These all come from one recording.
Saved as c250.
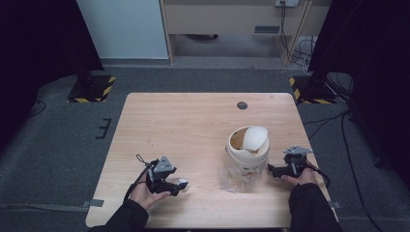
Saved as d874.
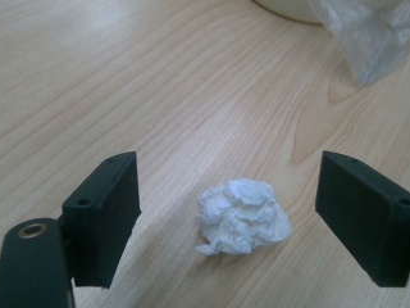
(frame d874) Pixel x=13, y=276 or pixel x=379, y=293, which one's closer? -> Pixel x=13, y=276.
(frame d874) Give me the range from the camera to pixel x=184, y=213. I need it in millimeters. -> About 139 millimeters.
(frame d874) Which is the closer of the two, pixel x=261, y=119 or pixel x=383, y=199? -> Pixel x=383, y=199.
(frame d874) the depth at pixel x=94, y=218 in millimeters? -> About 66 millimeters.
